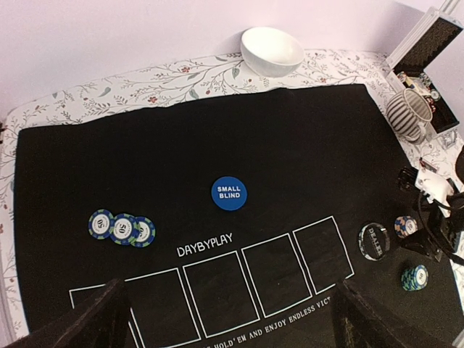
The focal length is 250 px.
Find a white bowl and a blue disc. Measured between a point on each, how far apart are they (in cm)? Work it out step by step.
White bowl: at (272, 51), depth ≈ 44.3 cm
Blue disc: at (229, 194), depth ≈ 33.3 cm
Offset in the image plane ≈ 27.9 cm
Depth offset = 44.3 - 33.3 = 11.0 cm
Total distance = √(offset in the image plane² + depth offset²) = √(27.9² + 11.0²) = 30.0 cm
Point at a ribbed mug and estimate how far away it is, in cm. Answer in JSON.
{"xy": [405, 114], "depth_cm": 39.8}
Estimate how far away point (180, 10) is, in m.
0.339
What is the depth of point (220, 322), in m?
0.259
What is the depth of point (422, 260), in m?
0.331
